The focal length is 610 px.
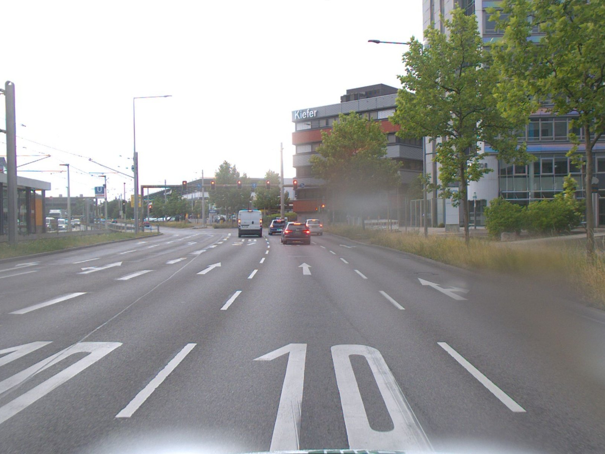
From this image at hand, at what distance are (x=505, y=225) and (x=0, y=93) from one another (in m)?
27.5

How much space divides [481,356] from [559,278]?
691cm

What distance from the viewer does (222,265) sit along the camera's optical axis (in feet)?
73.0

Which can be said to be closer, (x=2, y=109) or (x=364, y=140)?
(x=2, y=109)

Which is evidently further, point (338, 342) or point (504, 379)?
point (338, 342)

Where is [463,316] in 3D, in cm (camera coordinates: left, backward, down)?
(-281, -1054, 148)

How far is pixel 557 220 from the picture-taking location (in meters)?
35.6

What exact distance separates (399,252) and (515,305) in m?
19.0

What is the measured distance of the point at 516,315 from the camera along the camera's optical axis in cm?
1066

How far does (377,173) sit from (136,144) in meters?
20.5

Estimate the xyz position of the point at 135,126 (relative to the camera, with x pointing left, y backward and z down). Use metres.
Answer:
(14.11, -52.21, -8.14)

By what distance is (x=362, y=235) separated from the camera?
1918 inches

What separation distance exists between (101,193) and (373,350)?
44.9 meters

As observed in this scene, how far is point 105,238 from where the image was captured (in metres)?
43.2

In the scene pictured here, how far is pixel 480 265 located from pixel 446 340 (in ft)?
34.7

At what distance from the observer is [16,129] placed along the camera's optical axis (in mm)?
27744

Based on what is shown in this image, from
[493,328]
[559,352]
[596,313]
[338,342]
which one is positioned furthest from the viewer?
[596,313]

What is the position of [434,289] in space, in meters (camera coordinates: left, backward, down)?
(-3.14, -14.42, 1.42)

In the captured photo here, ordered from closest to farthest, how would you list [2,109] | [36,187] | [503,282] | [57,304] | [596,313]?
[596,313]
[57,304]
[503,282]
[2,109]
[36,187]

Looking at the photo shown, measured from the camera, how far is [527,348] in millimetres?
7790

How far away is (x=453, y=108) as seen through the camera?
2380cm

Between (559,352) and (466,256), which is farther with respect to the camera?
(466,256)

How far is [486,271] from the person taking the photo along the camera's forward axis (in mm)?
17208
